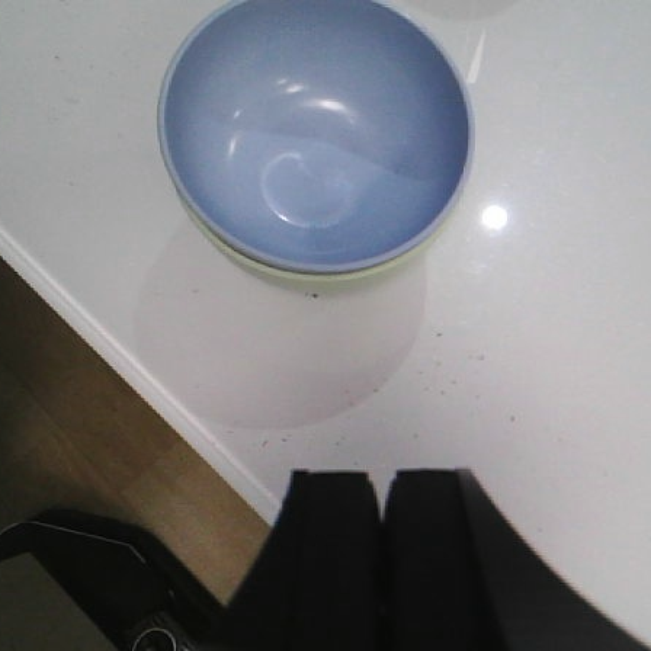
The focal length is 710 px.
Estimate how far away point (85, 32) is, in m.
0.415
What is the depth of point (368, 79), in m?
0.352
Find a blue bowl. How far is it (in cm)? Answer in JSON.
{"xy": [313, 124], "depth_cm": 36.7}
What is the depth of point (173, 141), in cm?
30.4
